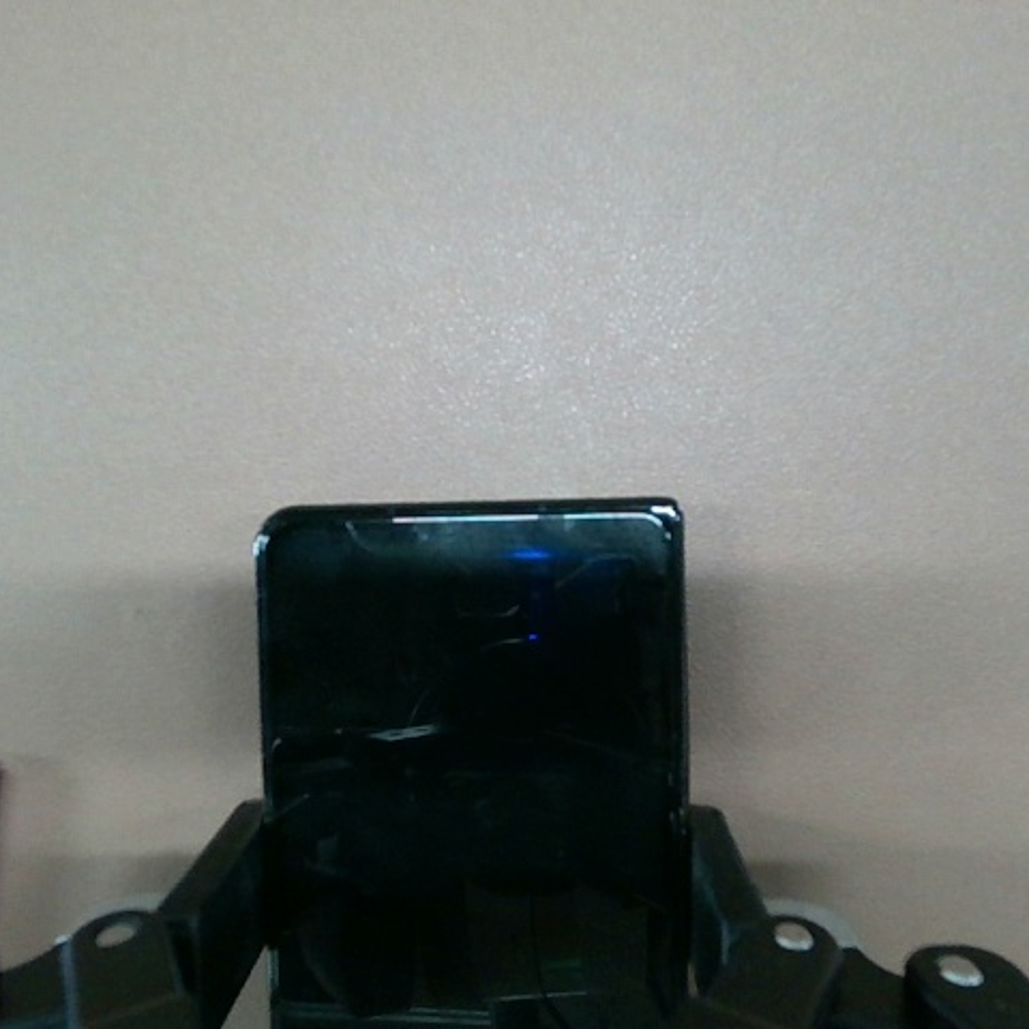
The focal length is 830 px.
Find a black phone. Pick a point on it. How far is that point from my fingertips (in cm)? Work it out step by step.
Where the fingertips would meet: pixel (479, 838), depth: about 16.4 cm
Black phone: pixel (474, 687), depth: about 13.4 cm
Ahead = object depth - fingertip depth = 13.4 - 16.4 = -3.0 cm
Right of the fingertips: about 0.1 cm
Down from the fingertips: about -3.6 cm
Total distance = sqrt(ahead^2 + right^2 + down^2) = sqrt((-3.0)^2 + 0.1^2 + (-3.6)^2) = 4.7 cm
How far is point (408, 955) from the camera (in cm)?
13.5
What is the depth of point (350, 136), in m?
0.14
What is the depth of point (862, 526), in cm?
14.5
